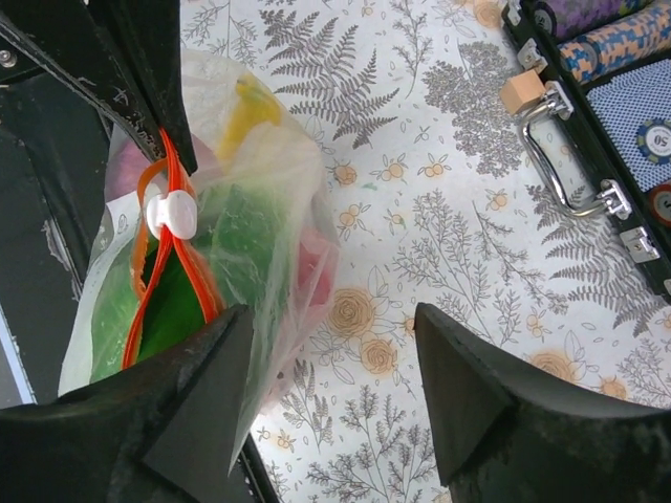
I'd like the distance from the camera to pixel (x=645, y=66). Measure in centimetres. Around 39.5 cm.
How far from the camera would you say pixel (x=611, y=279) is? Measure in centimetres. Close to 38.6 cm.
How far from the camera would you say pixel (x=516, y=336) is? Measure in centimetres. Approximately 37.1 cm.
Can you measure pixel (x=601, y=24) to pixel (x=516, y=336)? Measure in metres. 0.281 m
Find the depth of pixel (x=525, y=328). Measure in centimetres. It's 37.3 cm away.
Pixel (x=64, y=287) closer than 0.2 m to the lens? no
